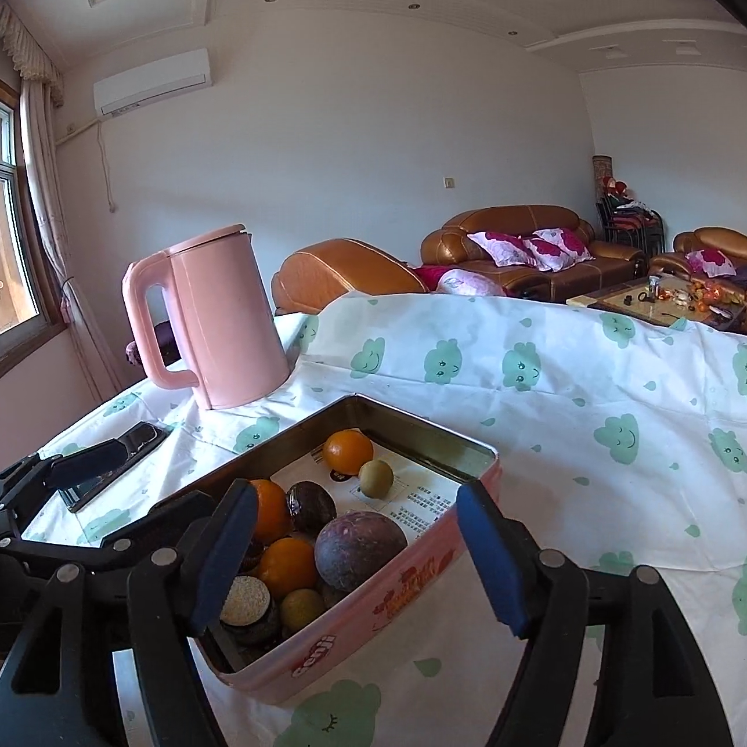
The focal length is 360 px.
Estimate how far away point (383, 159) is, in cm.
228.2
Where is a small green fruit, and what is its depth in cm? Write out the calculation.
Pixel: (376, 479)
Edges: (372, 498), (379, 459)
Span in pixels = sqrt((379 - 372)^2 + (498 - 459)^2) = 40 px
True span: about 2.9 cm
Distance from the camera = focal length * true span / span in pixels = 360 * 2.9 / 40 = 26.1 cm
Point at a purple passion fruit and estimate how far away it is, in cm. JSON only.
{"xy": [360, 550], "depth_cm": 16.6}
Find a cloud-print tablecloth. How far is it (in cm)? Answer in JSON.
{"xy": [613, 434], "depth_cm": 25.2}
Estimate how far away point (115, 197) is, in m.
1.67
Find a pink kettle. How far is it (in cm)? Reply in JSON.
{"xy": [215, 324], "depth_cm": 39.6}
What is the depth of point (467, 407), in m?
0.34
